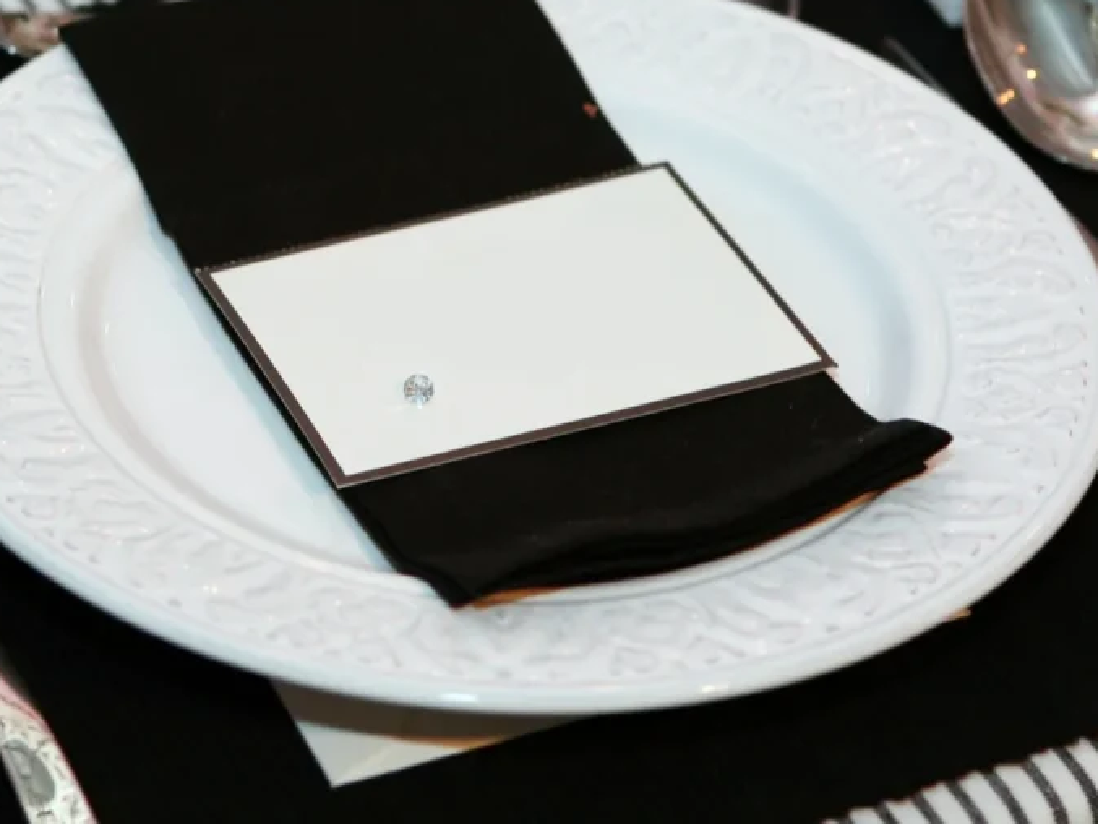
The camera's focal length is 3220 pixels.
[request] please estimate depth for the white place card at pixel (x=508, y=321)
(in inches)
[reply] Approximately 26.9 in
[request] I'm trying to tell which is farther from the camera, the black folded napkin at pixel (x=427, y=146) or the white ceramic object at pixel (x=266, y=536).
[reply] The black folded napkin
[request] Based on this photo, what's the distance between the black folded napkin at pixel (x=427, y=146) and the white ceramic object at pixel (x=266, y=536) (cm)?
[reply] Approximately 14.0 cm
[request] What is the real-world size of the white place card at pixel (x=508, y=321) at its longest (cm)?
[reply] Approximately 11.2 cm
